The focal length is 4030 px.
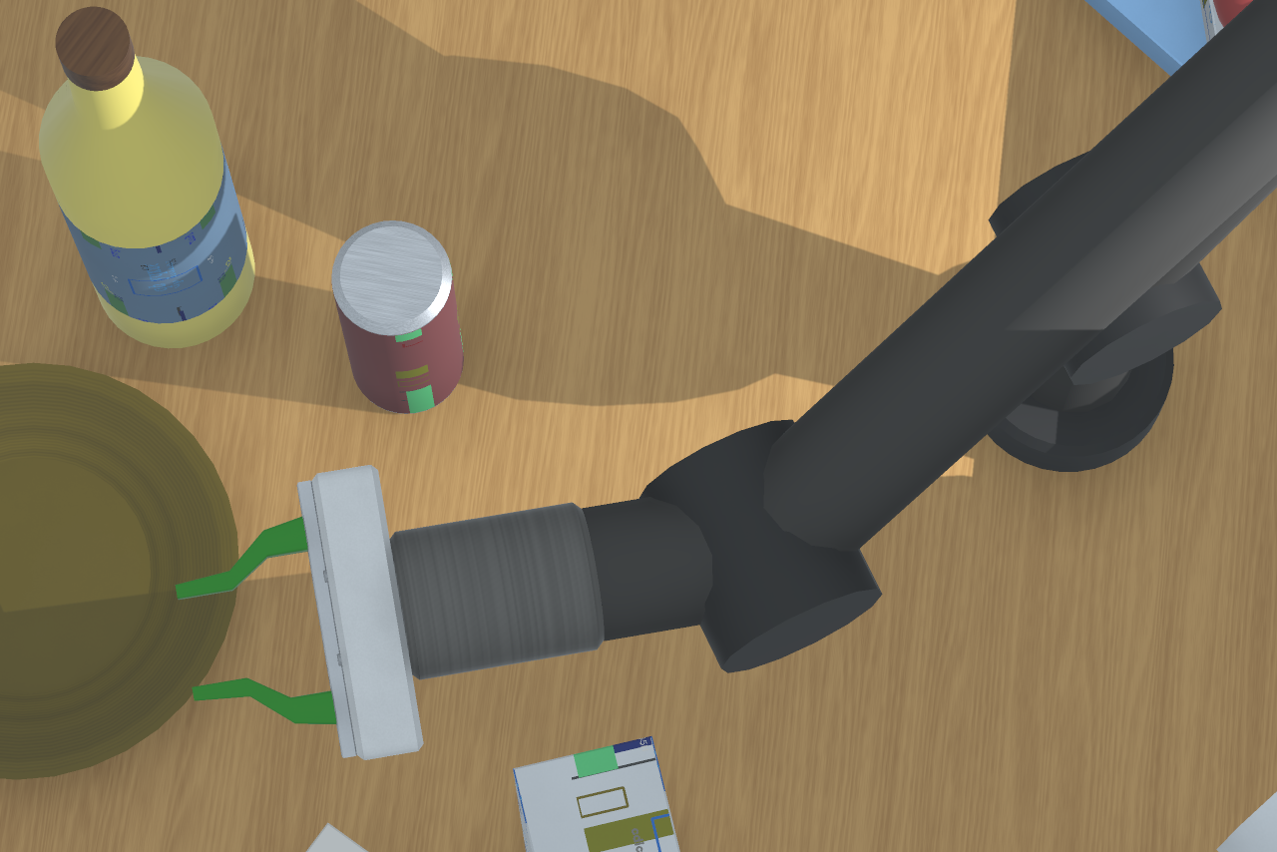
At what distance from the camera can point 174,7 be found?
1.95m

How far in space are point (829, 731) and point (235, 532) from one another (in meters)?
0.29

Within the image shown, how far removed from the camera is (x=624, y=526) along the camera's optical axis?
63.87 inches

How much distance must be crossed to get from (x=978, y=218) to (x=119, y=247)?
0.42 meters

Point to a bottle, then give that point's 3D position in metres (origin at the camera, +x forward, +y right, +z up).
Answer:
[144,188], at (1.709, -0.210, 0.101)

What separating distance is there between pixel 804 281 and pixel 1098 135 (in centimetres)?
16.0

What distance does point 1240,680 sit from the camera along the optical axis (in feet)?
6.10

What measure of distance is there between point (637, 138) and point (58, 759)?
15.88 inches

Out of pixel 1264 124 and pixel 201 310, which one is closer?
pixel 1264 124

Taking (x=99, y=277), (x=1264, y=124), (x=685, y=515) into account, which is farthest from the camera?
(x=99, y=277)

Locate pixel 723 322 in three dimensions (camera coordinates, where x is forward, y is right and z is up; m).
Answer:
(1.906, 0.040, 0.049)

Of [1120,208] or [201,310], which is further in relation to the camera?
[201,310]

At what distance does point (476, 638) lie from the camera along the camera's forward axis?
5.286 feet

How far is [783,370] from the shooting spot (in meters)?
1.90

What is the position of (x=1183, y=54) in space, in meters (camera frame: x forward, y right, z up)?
(1.919, 0.260, 0.177)

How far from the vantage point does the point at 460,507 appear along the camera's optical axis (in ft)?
6.17

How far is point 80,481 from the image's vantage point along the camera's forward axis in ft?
6.17

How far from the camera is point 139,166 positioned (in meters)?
1.70
